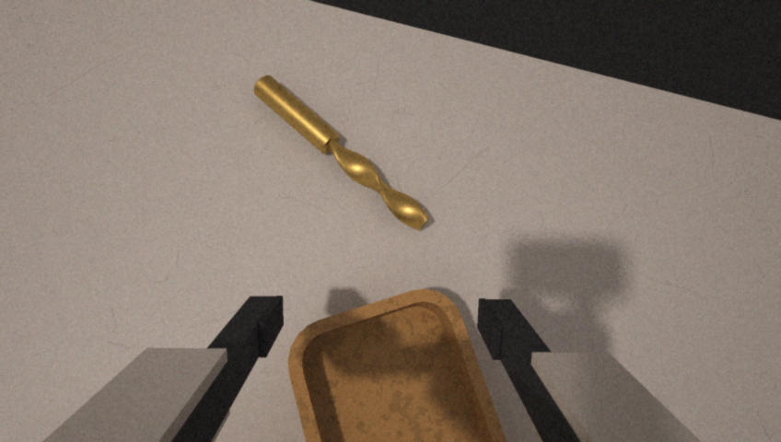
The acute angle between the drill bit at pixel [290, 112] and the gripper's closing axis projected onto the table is 40 degrees.
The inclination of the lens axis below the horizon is 70 degrees.
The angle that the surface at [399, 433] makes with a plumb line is 90 degrees.
